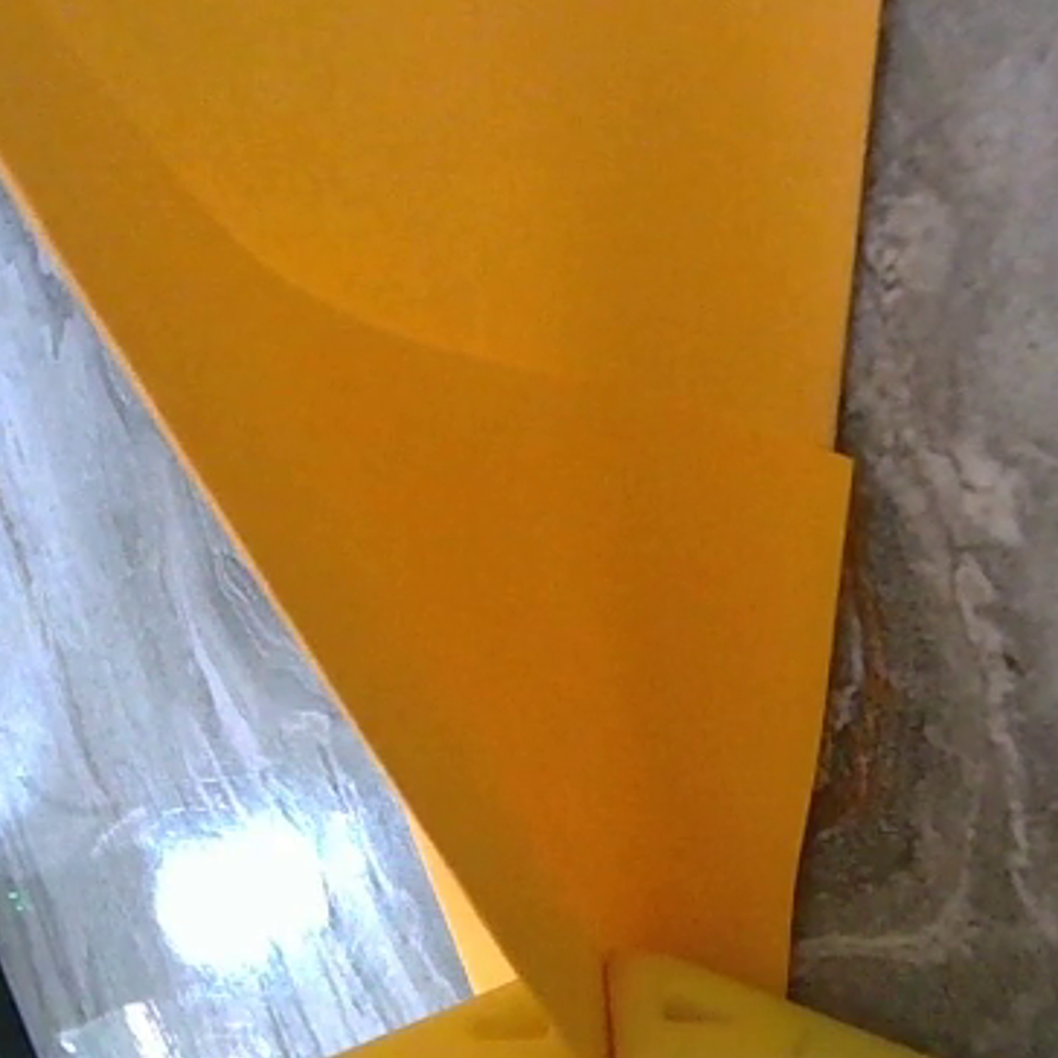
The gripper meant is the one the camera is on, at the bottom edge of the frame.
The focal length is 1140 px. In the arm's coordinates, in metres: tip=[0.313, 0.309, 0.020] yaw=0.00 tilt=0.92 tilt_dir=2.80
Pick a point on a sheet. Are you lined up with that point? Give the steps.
Sheet: at (542, 321)
Going straight down, the gripper lands at: (663, 989)
Error right in the image ~ 0.001 m
Error up in the image ~ 0.056 m
Image right, in the arm's axes = (cos(yaw), sin(yaw)) = (cos(0.00), sin(0.00)) = (1.000, 0.000)
Image up, in the arm's axes = (-sin(yaw), cos(yaw)) = (0.000, 1.000)
Move = error right * image right + error up * image up = 0.001 * (1.000, 0.000) + 0.056 * (0.000, 1.000) = (0.001, 0.056) m
Target = tip + move = (0.313, 0.309) + (0.001, 0.056) = (0.314, 0.365) m
Length of the move = sqrt(0.001**2 + 0.056**2) = 0.056 m
Lined up (within 0.02 m)? 0.056 >= 0.02, so no
